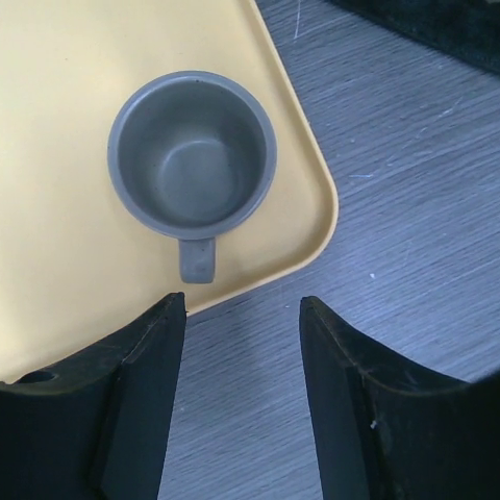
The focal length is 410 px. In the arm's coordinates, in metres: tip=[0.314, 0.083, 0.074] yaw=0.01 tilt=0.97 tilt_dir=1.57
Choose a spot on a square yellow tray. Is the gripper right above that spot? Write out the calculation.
Square yellow tray: at (39, 265)
Going straight down, the gripper lands at: (242, 301)
Offset right in the image ~ -0.103 m
Offset up in the image ~ 0.019 m
Image right, in the arm's axes = (cos(yaw), sin(yaw)) = (cos(0.01), sin(0.01)) = (1.000, 0.010)
Image up, in the arm's axes = (-sin(yaw), cos(yaw)) = (-0.010, 1.000)
Move = offset right * image right + offset up * image up = -0.103 * (1.000, 0.010) + 0.019 * (-0.010, 1.000) = (-0.103, 0.018) m
Target = tip + move = (0.314, 0.083) + (-0.103, 0.018) = (0.211, 0.101) m
Distance to move = sqrt((-0.103)**2 + 0.018**2) = 0.105 m
Lined up (within 0.02 m)? 0.105 >= 0.02, so no
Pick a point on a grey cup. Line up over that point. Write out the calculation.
Grey cup: at (192, 148)
Going straight down, the gripper lands at: (242, 301)
Offset right in the image ~ -0.024 m
Offset up in the image ~ 0.076 m
Image right, in the arm's axes = (cos(yaw), sin(yaw)) = (cos(0.01), sin(0.01)) = (1.000, 0.010)
Image up, in the arm's axes = (-sin(yaw), cos(yaw)) = (-0.010, 1.000)
Move = offset right * image right + offset up * image up = -0.024 * (1.000, 0.010) + 0.076 * (-0.010, 1.000) = (-0.025, 0.076) m
Target = tip + move = (0.314, 0.083) + (-0.025, 0.076) = (0.289, 0.159) m
Distance to move = sqrt((-0.025)**2 + 0.076**2) = 0.080 m
Lined up before the move (within 0.02 m)? 0.080 >= 0.02, so no
